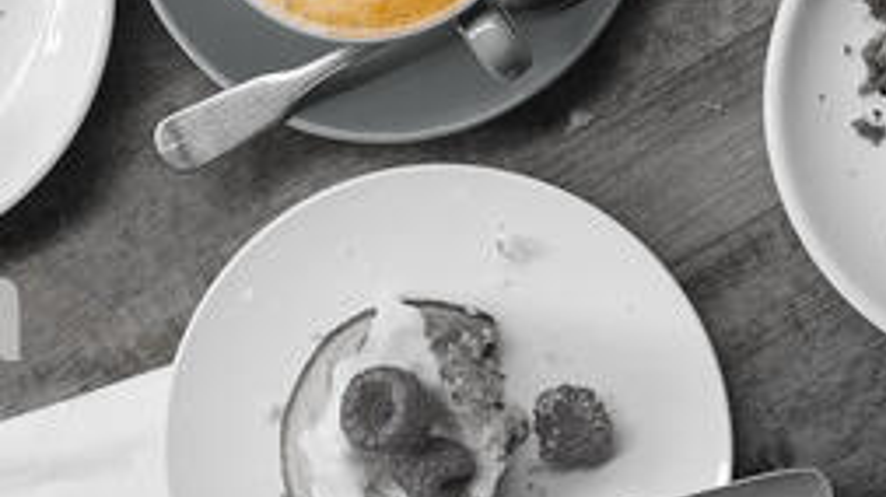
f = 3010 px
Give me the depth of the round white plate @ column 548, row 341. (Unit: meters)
about 0.912 m

